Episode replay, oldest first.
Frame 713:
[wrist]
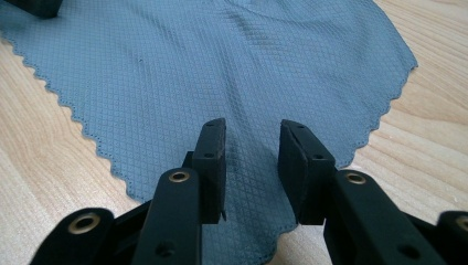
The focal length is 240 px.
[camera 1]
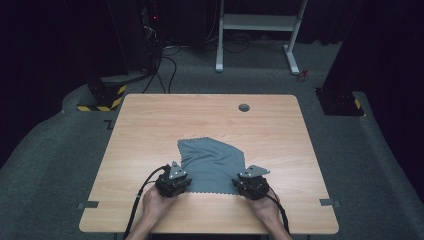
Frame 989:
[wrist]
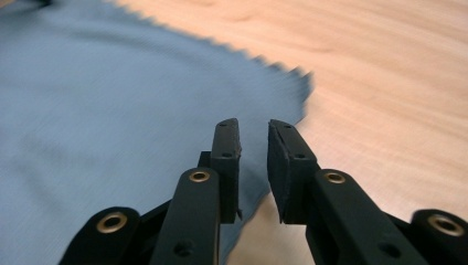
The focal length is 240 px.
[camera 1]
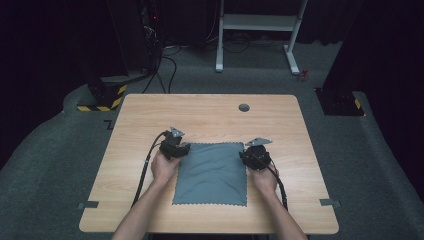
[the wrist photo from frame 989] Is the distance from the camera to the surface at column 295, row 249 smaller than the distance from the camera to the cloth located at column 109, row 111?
Yes.
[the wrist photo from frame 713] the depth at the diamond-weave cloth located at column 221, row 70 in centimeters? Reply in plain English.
I'd estimate 13.8 centimeters.
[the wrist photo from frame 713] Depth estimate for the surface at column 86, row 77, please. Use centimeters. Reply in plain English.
The camera is 12.5 centimeters from the surface at column 86, row 77.
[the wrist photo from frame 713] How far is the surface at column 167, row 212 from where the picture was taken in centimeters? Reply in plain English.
Approximately 5.6 centimeters.
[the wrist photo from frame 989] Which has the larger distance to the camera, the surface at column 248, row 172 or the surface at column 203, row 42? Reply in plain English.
The surface at column 203, row 42, by depth.
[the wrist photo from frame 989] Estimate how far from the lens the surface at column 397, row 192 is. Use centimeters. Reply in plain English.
About 11.8 centimeters from the camera.
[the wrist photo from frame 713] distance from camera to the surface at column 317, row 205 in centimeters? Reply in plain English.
The camera is 7.3 centimeters from the surface at column 317, row 205.
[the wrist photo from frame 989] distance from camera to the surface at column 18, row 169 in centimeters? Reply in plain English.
Approximately 12.5 centimeters.
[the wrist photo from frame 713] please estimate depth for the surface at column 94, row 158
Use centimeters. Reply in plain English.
Roughly 11.2 centimeters.
